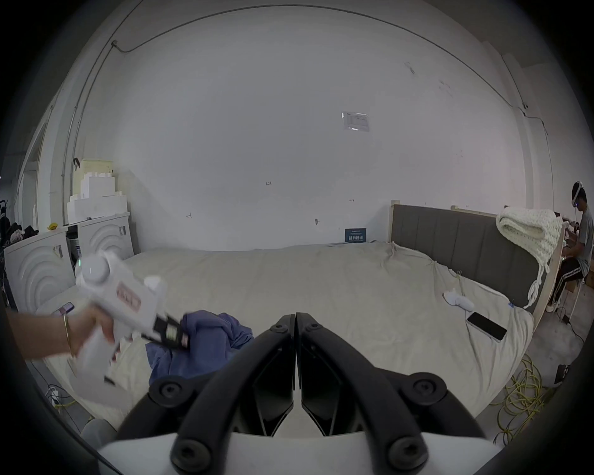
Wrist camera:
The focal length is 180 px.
> Tell me how far into the scene the point at (168, 228) sits, measured from the camera. Tell me briefly.
1.234 m or so.
> What's the camera depth reading for the point at (265, 144)? Tell me briefly.
It's roughly 1.162 m from the lens.
> Ranking the point at (410, 259) and the point at (193, 172) by distance from the camera, which comes out farther? Tell me briefly.
The point at (193, 172) lies farther out.
> Please tell me the depth of the point at (223, 189) as seen from the camera. Tell me briefly.
I'd say 1.209 m.
> Camera distance of the point at (268, 162)? Tell me briefly.
Maybe 1.192 m.
> The point at (330, 127) is how far from the camera? Tell me briefly.
Around 1.160 m.
